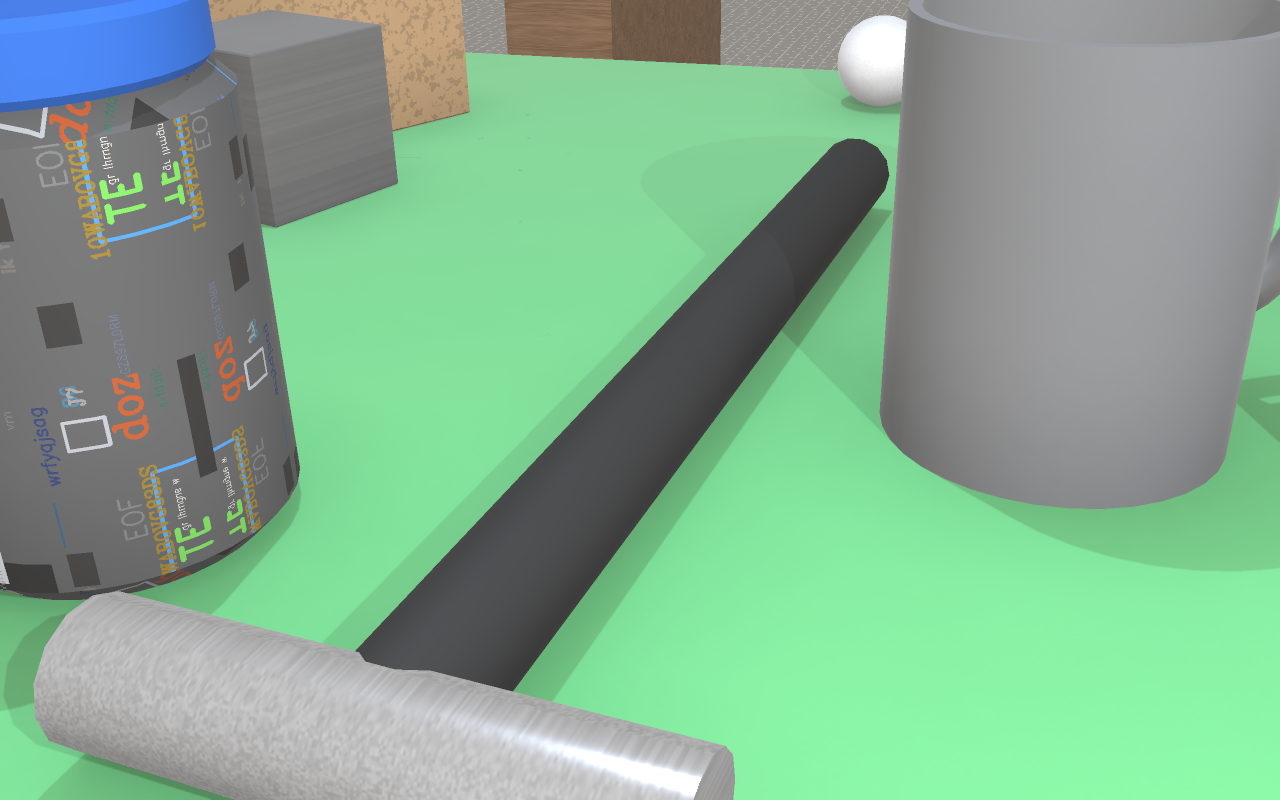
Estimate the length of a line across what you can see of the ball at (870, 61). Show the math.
Actual span ≈ 3.8 cm
Edges: (867, 103), (874, 16)
Apparent span = √((874 - 867)² + (103 - 16)²) = 87 px
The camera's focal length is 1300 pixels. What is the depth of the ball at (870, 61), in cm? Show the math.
Depth = focal length · actual span / apparent span = 1300 · 3.8 / 87 = 56.8 cm
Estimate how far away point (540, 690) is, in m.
0.23
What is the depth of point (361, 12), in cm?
54.6
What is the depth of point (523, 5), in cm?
164.2
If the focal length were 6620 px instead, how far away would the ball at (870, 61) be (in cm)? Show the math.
Depth = focal length · actual span / apparent span = 6620 · 3.8 / 87 = 289.1 cm
